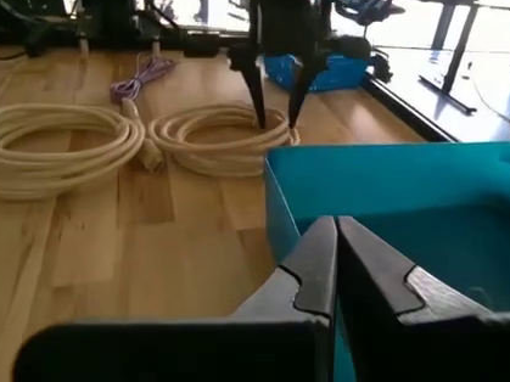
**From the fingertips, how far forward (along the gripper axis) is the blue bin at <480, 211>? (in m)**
0.237 m

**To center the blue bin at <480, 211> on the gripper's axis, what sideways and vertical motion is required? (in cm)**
right by 15.8 cm, down by 11.6 cm

